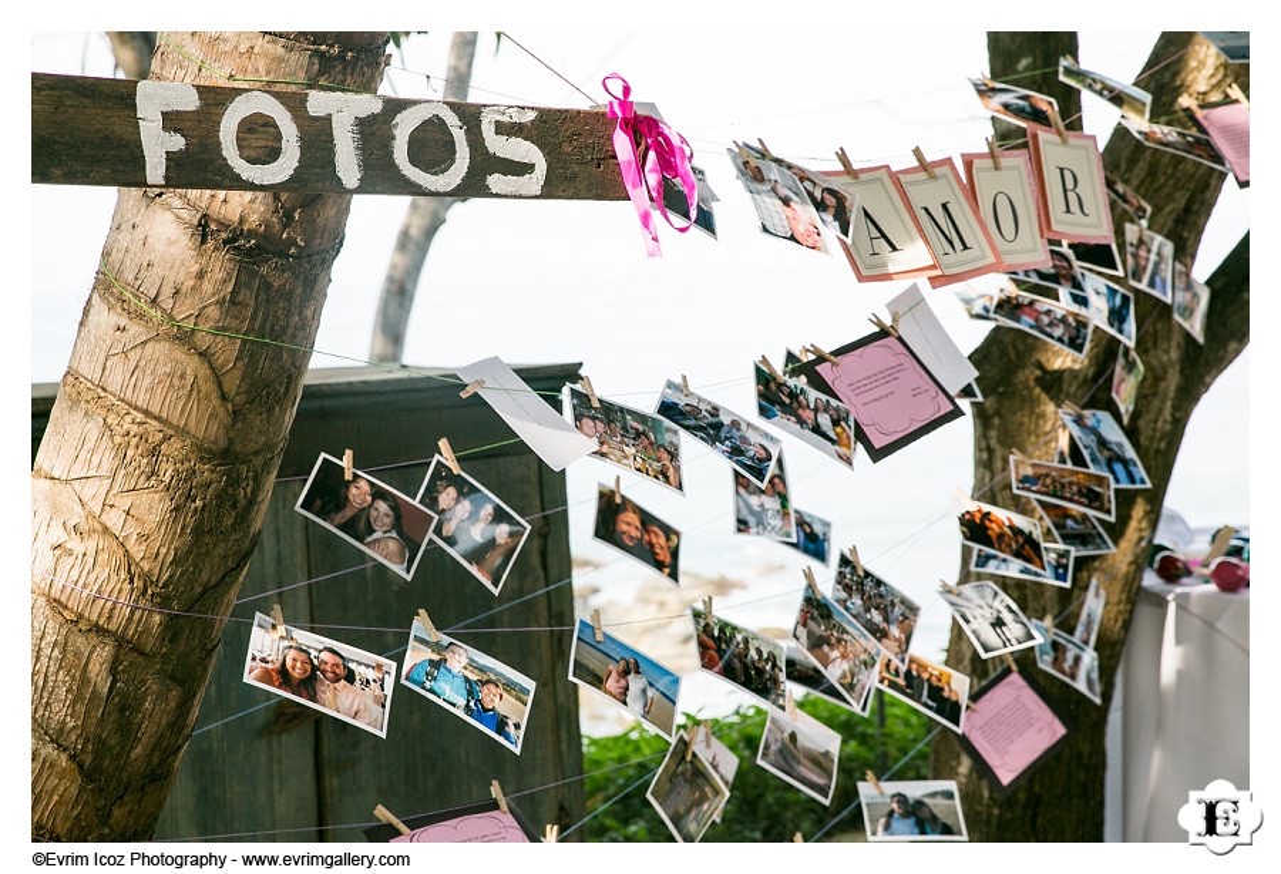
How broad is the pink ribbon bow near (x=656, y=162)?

0.08 meters

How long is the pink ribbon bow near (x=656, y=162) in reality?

0.20 meters

